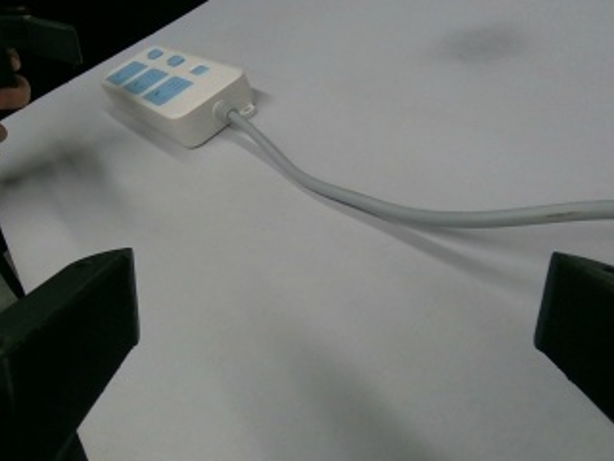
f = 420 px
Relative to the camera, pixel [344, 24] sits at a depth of 0.37 metres.
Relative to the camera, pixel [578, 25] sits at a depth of 0.27 metres.
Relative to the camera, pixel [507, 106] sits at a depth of 0.24 metres.
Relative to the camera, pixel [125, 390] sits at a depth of 0.19 metres.
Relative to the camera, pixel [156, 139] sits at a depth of 0.34 metres.
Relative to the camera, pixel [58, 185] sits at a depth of 0.33 metres.
